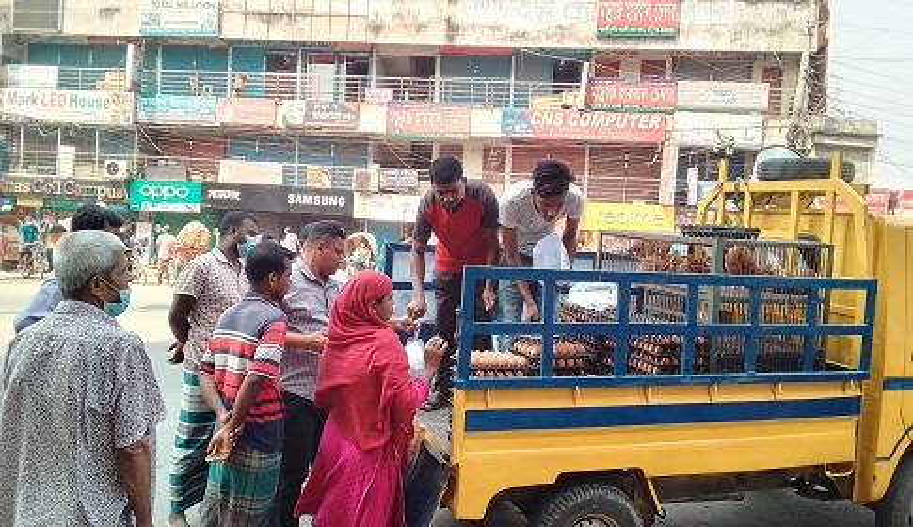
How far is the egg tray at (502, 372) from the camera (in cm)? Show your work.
Edges: (470, 372), (534, 372)
Actual size: about 30.9 cm
Apparent size = 534 - 470 = 64 px
Focal length: about 700 px
Distance from the camera = focal length * actual size / apparent size = 700 * 30.9 / 64 = 338.0 cm
